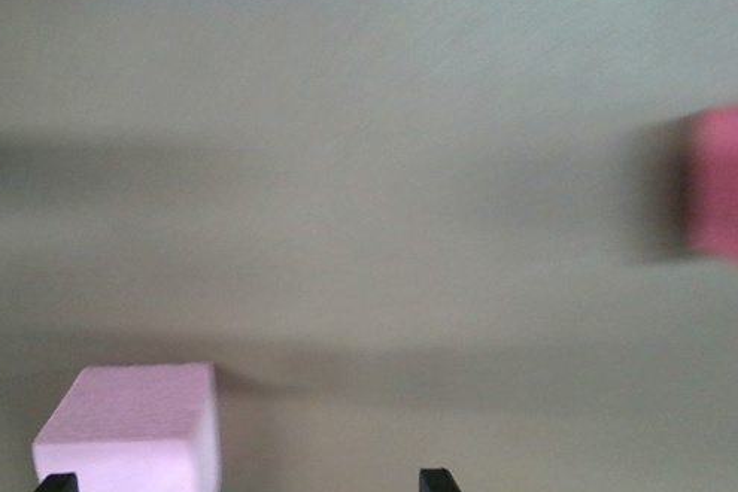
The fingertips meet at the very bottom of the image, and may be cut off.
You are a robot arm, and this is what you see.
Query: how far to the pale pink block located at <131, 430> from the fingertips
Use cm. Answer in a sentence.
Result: I'd put it at 6.2 centimeters.
